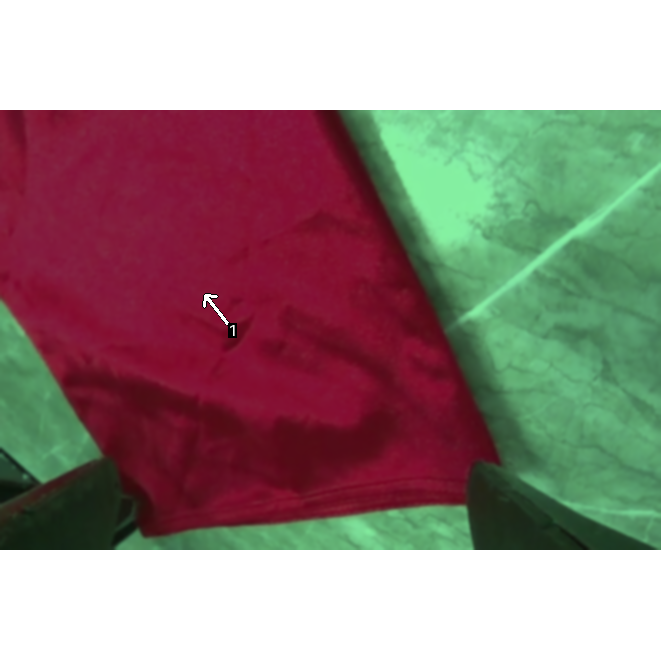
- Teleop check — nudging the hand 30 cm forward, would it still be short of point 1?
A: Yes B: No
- B
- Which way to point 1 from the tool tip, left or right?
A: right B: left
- B
